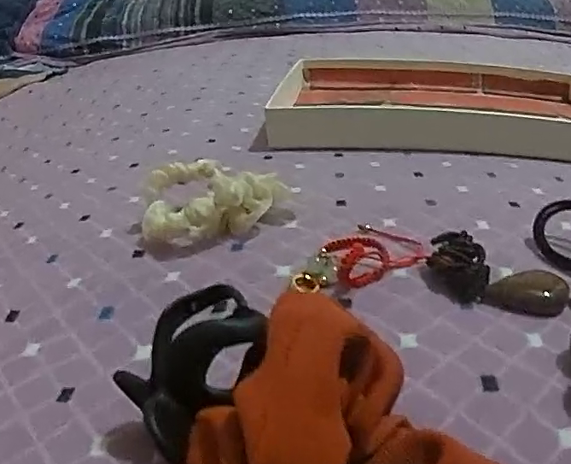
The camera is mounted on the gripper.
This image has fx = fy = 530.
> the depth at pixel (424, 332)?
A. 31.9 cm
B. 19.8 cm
B
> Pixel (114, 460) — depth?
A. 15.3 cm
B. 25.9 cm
A
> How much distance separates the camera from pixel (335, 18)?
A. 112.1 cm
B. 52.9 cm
A
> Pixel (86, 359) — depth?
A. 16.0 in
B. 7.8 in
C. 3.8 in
B
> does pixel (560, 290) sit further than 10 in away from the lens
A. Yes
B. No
B
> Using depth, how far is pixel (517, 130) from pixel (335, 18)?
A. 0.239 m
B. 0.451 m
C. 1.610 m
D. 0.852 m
D
